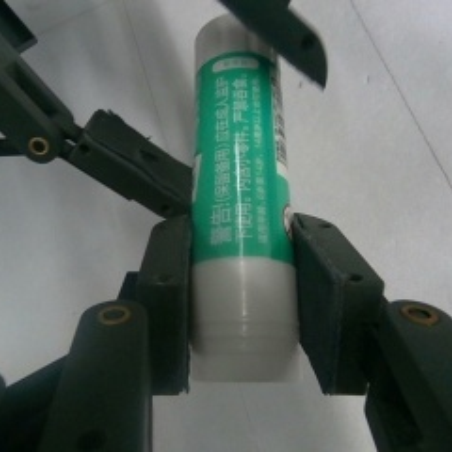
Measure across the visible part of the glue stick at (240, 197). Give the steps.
Physical size ≈ 1.9 cm
Edges: (193, 197), (289, 197)
Apparent size = 289 - 193 = 96 px
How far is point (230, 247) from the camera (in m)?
0.07
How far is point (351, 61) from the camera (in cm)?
16.1
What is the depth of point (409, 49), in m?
0.16
